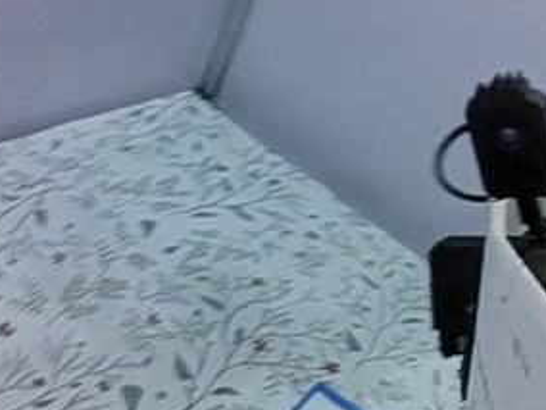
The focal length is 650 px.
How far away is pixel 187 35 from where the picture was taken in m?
0.927

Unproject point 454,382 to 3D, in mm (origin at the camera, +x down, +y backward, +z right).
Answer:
(196, -682, 195)

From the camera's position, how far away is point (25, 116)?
0.757 metres

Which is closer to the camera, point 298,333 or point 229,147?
point 298,333

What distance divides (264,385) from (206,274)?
0.475 feet

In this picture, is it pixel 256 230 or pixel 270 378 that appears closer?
pixel 270 378

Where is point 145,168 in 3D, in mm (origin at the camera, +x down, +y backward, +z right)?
(-43, -796, -157)

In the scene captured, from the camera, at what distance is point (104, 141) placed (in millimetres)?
807

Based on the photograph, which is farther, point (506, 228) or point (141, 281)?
point (141, 281)

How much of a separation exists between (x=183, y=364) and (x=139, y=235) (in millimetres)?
170

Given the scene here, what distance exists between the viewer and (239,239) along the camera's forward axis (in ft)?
2.474

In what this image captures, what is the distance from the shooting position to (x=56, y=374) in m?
0.525

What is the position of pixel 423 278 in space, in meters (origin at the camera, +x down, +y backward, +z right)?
(0.095, -0.822, 0.192)

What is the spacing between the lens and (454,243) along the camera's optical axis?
0.301 metres

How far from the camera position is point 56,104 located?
31.12 inches

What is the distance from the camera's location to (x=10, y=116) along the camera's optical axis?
0.733m

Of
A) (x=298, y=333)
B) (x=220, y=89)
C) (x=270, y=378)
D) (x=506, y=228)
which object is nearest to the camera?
(x=506, y=228)

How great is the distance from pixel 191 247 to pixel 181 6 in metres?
0.357

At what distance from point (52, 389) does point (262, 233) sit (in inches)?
13.36

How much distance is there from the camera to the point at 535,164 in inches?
10.50

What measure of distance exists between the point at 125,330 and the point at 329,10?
538 mm

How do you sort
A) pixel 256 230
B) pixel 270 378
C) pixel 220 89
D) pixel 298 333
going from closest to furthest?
pixel 270 378 → pixel 298 333 → pixel 256 230 → pixel 220 89

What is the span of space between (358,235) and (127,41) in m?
0.394
